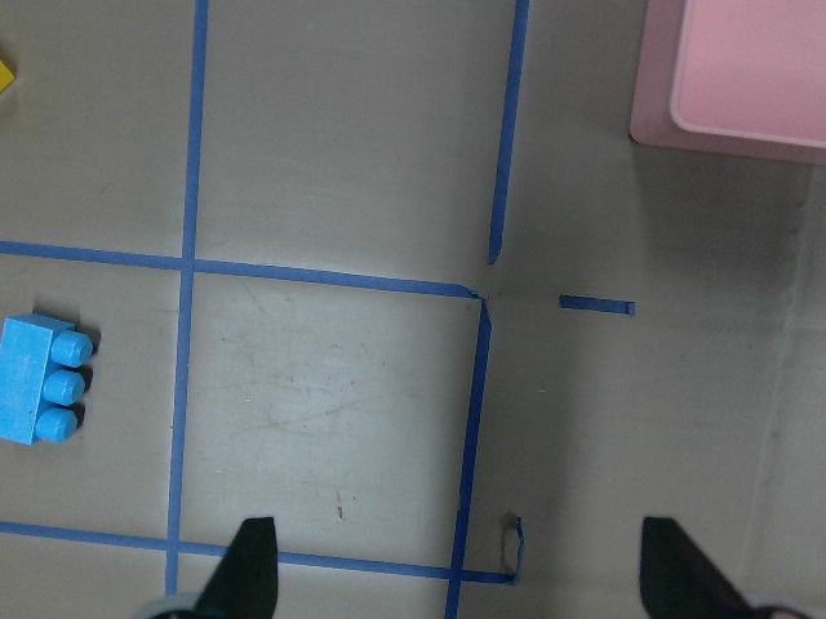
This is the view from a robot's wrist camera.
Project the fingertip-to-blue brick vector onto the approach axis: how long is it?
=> 29.2 cm
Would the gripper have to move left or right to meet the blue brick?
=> Left
